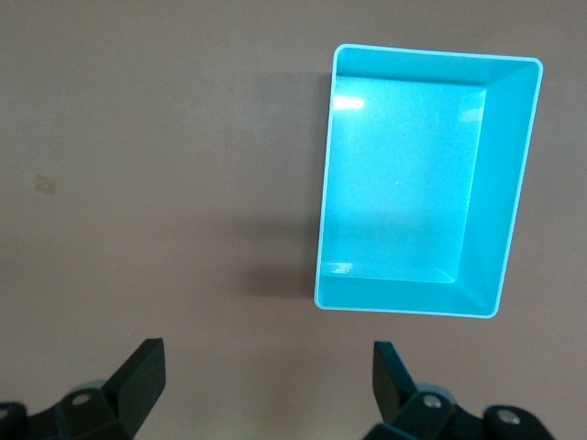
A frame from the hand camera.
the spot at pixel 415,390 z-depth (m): 0.116
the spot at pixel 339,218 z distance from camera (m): 0.535
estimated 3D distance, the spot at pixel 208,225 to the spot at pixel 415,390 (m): 0.457
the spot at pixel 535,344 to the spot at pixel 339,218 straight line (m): 0.386
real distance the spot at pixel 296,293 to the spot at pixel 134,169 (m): 0.308
